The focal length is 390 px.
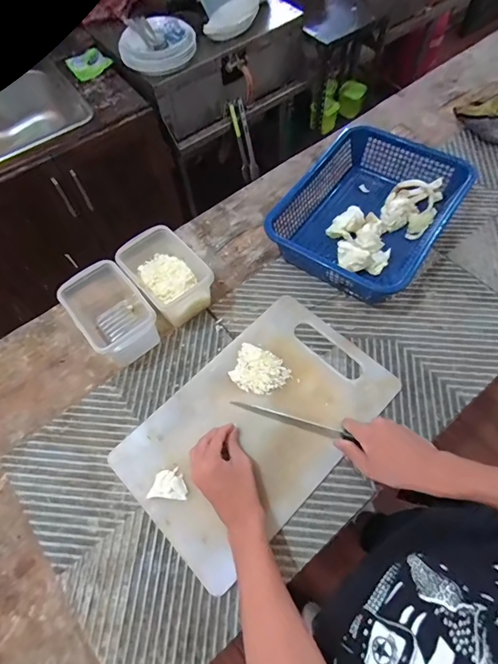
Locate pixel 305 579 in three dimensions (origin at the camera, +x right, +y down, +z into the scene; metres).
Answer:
(0.182, 0.792, 1.255)

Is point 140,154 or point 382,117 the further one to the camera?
point 140,154

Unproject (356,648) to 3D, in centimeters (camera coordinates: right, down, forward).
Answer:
(10.4, 30.8, 38.1)

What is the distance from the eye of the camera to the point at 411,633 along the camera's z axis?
349 mm

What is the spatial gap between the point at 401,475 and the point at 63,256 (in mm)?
1261

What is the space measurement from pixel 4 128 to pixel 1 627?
145.3 cm

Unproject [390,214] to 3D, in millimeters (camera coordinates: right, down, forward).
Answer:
(259, -215, 717)

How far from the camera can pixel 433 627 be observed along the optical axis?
1.077 feet

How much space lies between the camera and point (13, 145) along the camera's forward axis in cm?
138.4

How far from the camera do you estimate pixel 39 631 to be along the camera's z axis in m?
0.500

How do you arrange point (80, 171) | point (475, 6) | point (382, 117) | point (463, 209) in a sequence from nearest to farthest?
1. point (463, 209)
2. point (382, 117)
3. point (80, 171)
4. point (475, 6)

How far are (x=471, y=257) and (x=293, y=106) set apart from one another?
108.9 cm

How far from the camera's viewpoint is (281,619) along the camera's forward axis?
38.6cm

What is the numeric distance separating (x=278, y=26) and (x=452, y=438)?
1.540m

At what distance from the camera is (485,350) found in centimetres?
63.4

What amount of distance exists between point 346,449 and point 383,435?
0.053m

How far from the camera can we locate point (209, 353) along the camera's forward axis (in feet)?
2.162

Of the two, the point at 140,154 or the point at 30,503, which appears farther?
the point at 140,154

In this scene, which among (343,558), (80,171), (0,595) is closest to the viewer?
(0,595)

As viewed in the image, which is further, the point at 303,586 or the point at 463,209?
the point at 303,586

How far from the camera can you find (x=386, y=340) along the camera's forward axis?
0.649 metres

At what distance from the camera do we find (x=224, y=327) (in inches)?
26.71

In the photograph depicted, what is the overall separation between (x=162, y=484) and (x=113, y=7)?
4.844 feet
